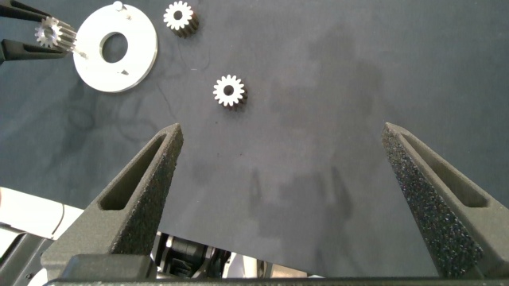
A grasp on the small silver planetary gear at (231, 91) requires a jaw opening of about 4 centimeters.
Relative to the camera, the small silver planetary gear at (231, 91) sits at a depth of 35 centimeters.
